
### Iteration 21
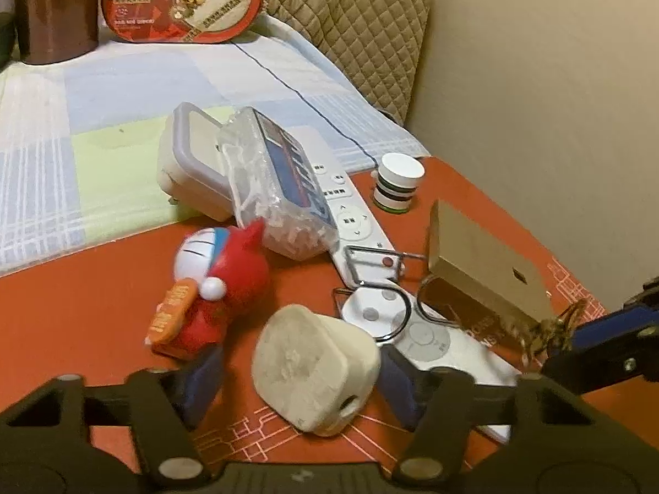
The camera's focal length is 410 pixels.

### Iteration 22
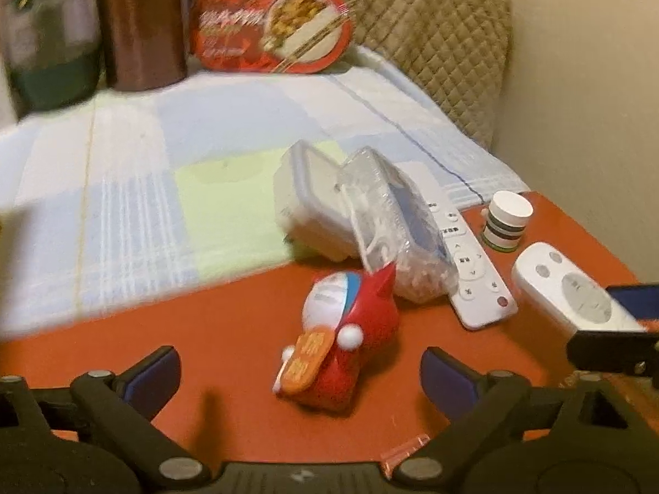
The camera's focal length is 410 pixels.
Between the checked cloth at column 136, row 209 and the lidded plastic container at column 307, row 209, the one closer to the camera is the lidded plastic container.

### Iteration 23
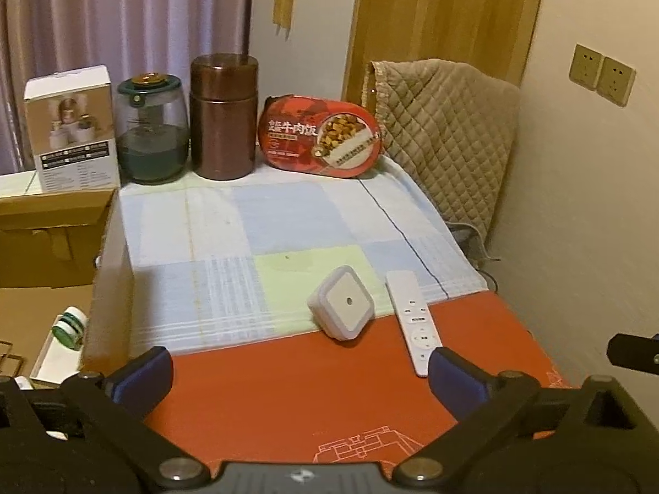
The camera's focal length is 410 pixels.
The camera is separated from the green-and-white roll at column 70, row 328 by 360 millimetres.
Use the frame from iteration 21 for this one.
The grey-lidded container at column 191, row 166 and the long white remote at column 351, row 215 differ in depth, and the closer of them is the grey-lidded container.
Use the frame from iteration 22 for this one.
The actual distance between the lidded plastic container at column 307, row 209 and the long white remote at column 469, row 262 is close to 106 millimetres.
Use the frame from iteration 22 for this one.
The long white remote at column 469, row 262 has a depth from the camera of 237 millimetres.
